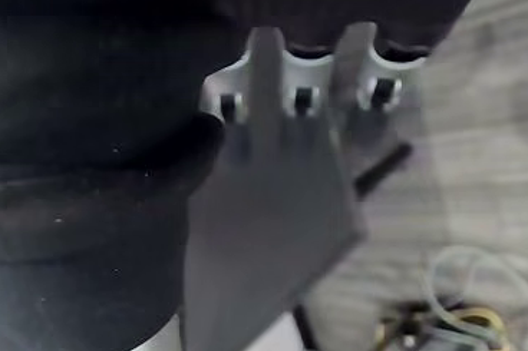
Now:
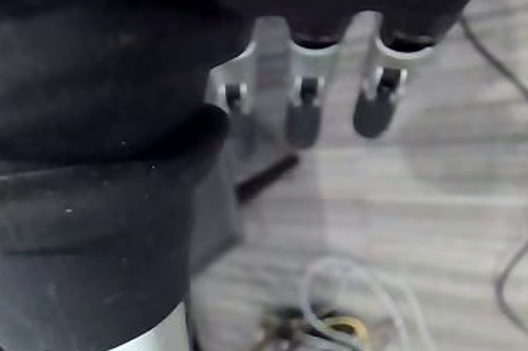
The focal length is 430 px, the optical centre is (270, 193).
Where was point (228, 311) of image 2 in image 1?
[346, 308]
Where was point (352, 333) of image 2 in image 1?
[486, 325]
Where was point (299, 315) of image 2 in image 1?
[424, 309]
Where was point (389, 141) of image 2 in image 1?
[516, 115]
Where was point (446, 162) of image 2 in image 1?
out of view
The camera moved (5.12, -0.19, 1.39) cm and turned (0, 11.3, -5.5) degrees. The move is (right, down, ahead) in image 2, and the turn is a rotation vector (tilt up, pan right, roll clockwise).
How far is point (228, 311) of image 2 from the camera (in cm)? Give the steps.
Same point in image 1: (346, 308)
Lens distortion: small
With the camera's turn undone = (346, 308) rotated by (0, -11.3, 5.5) degrees = (249, 309)
Shift in x = 249 - 228 = 21 px
Pixels from centre = 249 - 270 = -21 px
Depth = (focal length * move right - pixels from centre * move ahead) / shift = (430 * 5.12 - (-21) * 1.39) / 21 = (2201.6 - (-29.19)) / 21 = 2230.79 / 21 = 106.2 cm
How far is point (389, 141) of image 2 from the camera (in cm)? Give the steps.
Same point in image 1: (516, 115)
Lens distortion: small
With the camera's turn undone = (516, 115) rotated by (0, -11.3, 5.5) degrees = (419, 140)
Shift in x = 419 - 389 = 30 px
Pixels from centre = 419 - 270 = 149 px
Depth = (focal length * move right - pixels from centre * move ahead) / shift = (430 * 5.12 - 149 * 1.39) / 30 = (2201.6 - 207.11) / 30 = 1994.49 / 30 = 66.5 cm
